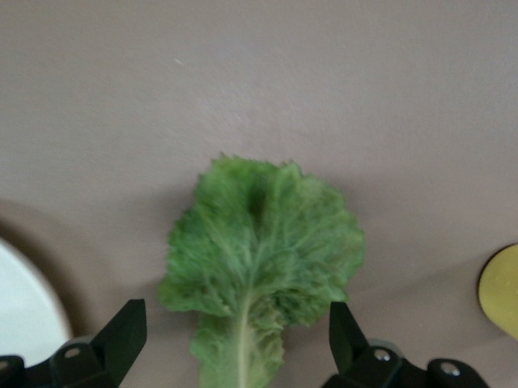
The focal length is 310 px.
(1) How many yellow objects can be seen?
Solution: Just one
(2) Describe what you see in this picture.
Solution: A green lettuce leaf with frilly edges lies on a plain surface, between the two black fingers of a gripper. Part of a white, rounded object shows at the left edge, and part of a yellow, rounded object shows at the right edge.
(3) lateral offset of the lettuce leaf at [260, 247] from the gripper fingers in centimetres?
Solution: right: 1.1
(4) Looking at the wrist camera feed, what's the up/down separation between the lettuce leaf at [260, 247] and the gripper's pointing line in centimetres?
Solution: up: 2.5
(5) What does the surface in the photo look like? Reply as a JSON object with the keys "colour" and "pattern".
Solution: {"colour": "greyish beige", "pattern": "plain"}
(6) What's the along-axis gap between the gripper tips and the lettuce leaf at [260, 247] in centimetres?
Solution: 2.9
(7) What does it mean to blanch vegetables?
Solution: Boil them briefly, then cool them quickly
